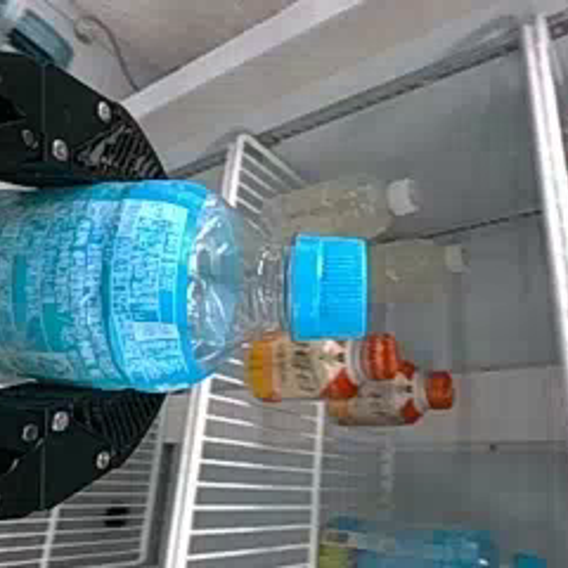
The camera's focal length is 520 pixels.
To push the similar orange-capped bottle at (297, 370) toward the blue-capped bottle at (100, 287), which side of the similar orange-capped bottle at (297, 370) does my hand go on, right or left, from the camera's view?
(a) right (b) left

(a)

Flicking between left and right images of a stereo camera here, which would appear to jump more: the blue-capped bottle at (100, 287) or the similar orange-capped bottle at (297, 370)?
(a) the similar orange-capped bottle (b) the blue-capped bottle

(b)

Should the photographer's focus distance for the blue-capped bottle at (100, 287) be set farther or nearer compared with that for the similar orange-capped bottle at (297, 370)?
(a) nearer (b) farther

(a)

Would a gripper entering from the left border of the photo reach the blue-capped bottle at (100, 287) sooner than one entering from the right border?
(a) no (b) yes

(b)

